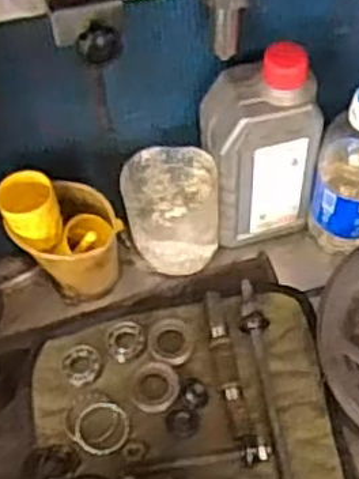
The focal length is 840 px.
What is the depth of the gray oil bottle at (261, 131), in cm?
64.8
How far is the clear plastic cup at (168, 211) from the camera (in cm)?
65.9
